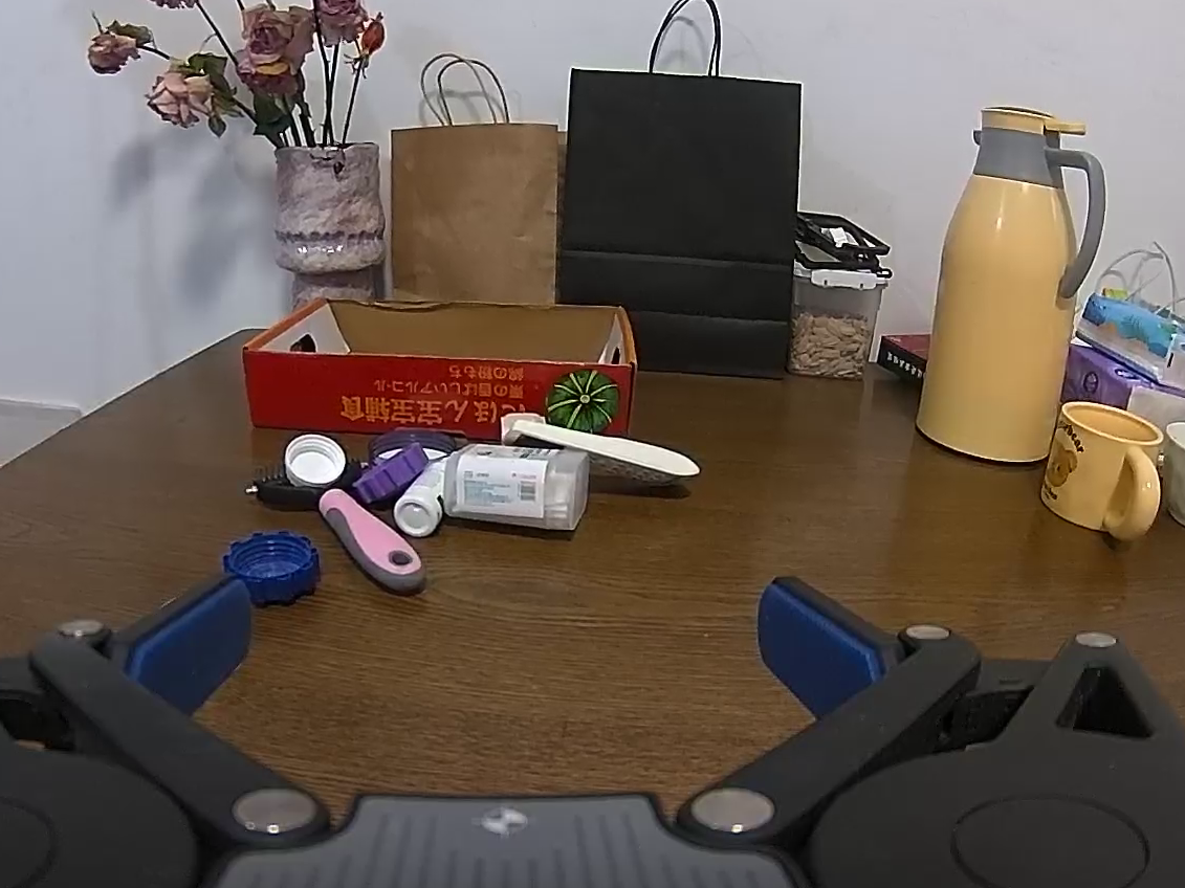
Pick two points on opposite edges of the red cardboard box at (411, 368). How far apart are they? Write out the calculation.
True size ≈ 32.3 cm
Opposite edges: (244, 365), (633, 374)
Size in the image = sqrt((633 - 244)^2 + (374 - 365)^2) = 389 px
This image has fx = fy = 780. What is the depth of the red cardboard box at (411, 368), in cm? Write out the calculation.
Depth = focal length * true size / size in the image = 780 * 32.3 / 389 = 64.8 cm
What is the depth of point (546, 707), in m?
0.33
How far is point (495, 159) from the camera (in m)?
0.86
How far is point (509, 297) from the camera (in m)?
0.89
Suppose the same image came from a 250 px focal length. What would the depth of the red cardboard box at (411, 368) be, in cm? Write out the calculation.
Depth = focal length * true size / size in the image = 250 * 32.3 / 389 = 20.8 cm
